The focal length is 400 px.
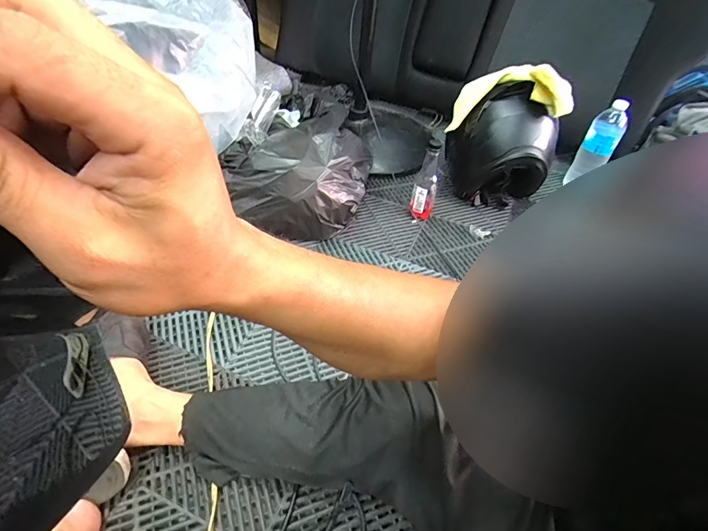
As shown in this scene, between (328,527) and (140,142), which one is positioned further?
(328,527)

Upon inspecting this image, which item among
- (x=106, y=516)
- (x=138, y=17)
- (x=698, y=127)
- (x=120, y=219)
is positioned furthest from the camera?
(x=698, y=127)

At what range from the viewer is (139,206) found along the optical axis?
0.13 m

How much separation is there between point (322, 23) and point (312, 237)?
759 millimetres

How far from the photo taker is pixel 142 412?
0.56 m

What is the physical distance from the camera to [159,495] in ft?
1.80

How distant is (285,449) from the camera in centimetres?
52.1

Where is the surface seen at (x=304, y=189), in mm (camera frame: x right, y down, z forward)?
(-100, -152, 798)

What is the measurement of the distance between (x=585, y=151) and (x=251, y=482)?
1.06 m

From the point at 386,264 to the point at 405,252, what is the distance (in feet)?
0.21

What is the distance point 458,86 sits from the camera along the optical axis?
116.0 centimetres

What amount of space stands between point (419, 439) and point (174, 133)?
453mm

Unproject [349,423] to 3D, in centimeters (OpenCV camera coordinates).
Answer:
(-0.5, 20.1, 51.2)

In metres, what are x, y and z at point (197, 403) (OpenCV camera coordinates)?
(-0.221, 0.194, 0.565)

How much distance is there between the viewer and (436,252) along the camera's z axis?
91.9 centimetres

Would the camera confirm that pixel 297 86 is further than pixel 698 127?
Yes

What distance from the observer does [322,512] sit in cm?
55.2

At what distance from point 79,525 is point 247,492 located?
19.7 cm

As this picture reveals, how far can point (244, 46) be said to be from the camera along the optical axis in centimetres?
84.1

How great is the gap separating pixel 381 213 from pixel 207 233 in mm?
874

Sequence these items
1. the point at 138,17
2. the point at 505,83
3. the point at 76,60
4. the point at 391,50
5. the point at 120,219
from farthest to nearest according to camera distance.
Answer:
1. the point at 391,50
2. the point at 505,83
3. the point at 138,17
4. the point at 120,219
5. the point at 76,60

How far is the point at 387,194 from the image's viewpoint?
1.06 meters

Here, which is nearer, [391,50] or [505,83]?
[505,83]
